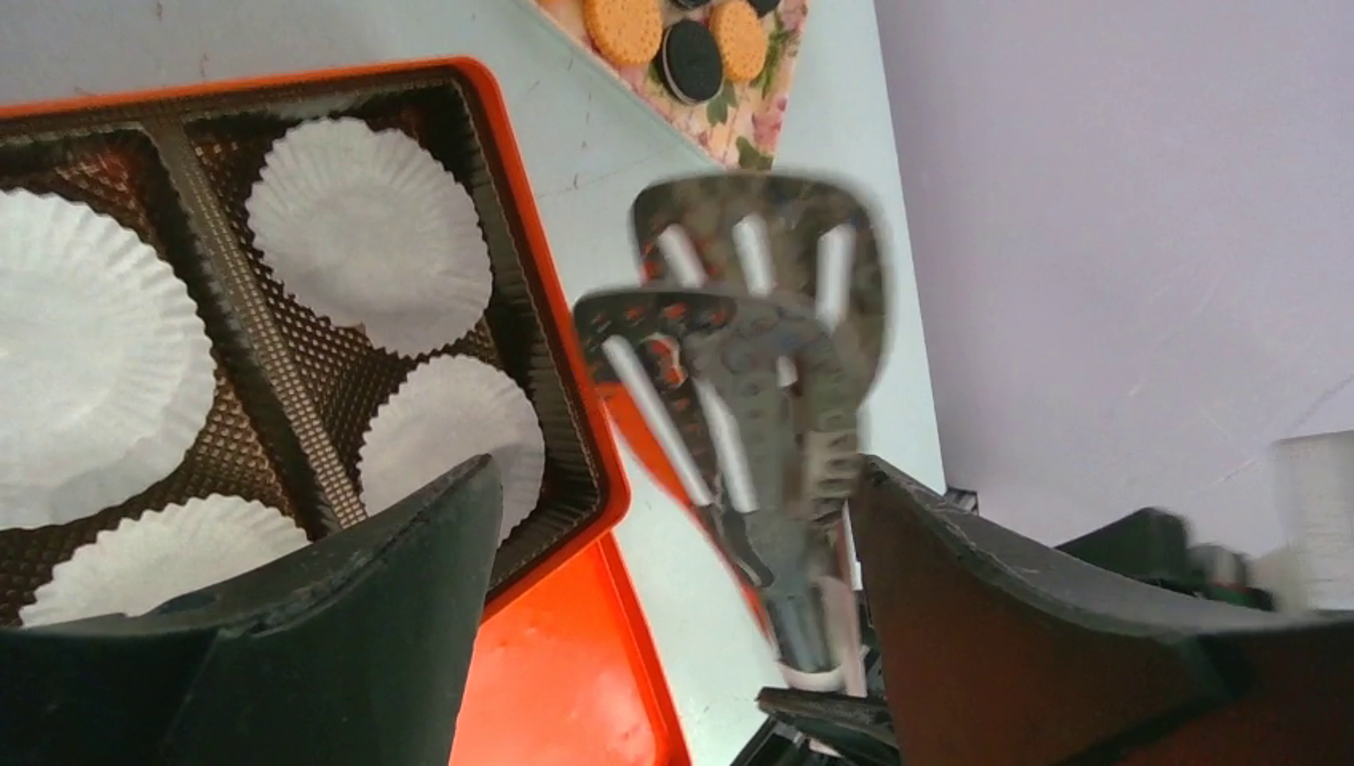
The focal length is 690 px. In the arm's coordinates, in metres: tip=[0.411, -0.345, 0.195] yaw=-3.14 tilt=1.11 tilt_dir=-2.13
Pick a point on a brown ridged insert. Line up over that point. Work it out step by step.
Brown ridged insert: pixel (96, 168)
Where the gripper would land: (363, 428)
Gap right in the picture ~ -0.078 m
Gap up in the picture ~ 0.082 m
Picture right, in the arm's axes = (cos(yaw), sin(yaw)) = (cos(-3.14), sin(-3.14)) = (-1.000, -0.002)
Picture up, in the arm's axes = (-sin(yaw), cos(yaw)) = (0.002, -1.000)
Move = gap right * picture right + gap up * picture up = -0.078 * (-1.000, -0.002) + 0.082 * (0.002, -1.000) = (0.078, -0.082) m
New position = tip + move = (0.411, -0.345) + (0.078, -0.082) = (0.489, -0.427) m
Length of the move = sqrt(0.078**2 + (-0.082)**2) = 0.113 m
Lined up to begin with (within 0.02 m)? 0.113 >= 0.02, so no
